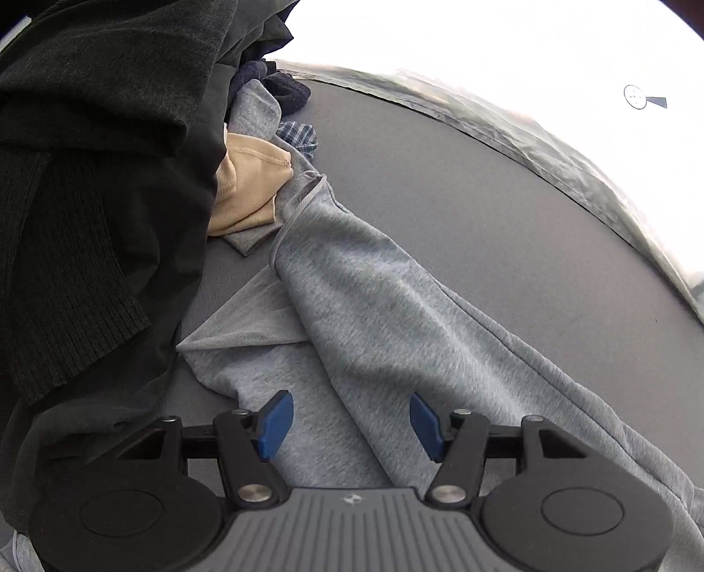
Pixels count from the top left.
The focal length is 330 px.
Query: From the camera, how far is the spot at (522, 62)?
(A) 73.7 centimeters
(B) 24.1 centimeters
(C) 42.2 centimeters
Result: (B) 24.1 centimeters
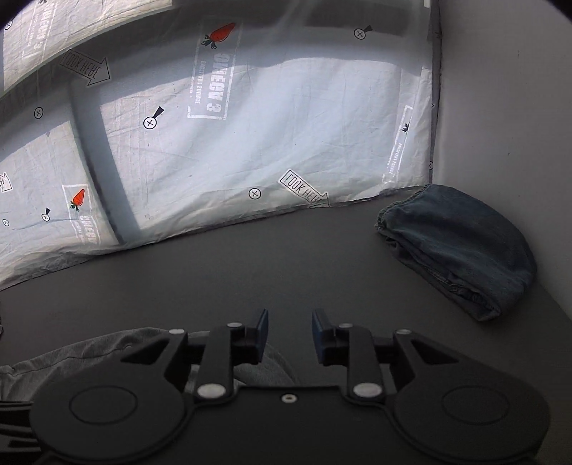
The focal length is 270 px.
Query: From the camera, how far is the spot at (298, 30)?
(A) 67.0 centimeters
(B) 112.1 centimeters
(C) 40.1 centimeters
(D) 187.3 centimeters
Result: (C) 40.1 centimeters
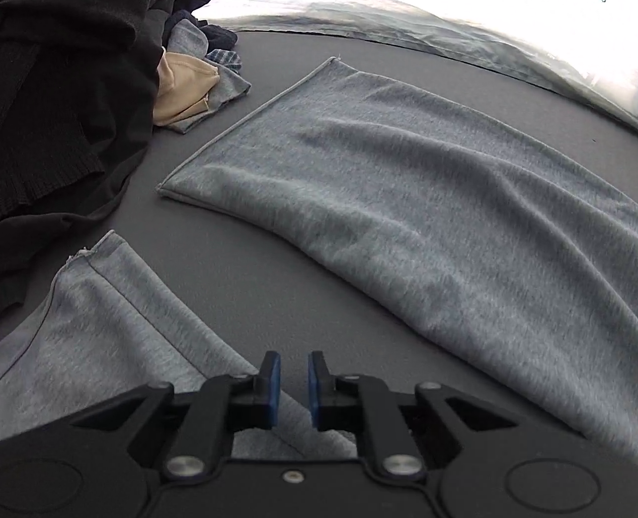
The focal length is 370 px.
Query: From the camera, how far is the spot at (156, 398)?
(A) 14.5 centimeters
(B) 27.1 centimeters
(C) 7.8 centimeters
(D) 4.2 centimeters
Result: (C) 7.8 centimeters
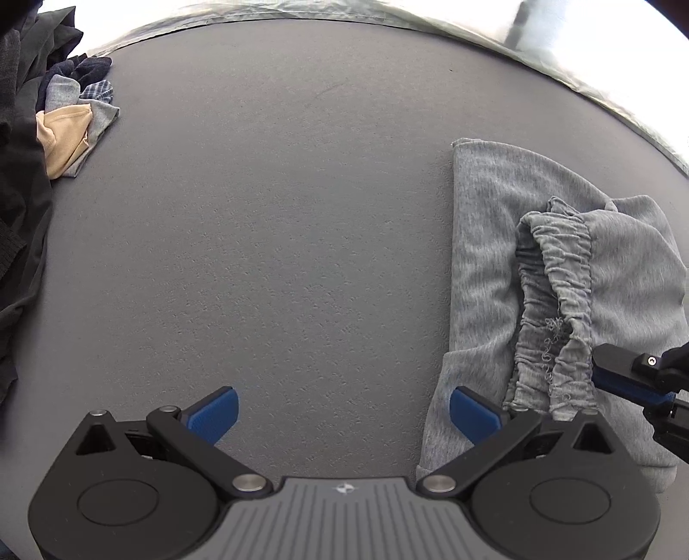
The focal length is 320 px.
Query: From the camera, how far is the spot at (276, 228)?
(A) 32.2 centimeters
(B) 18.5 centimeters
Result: (B) 18.5 centimeters
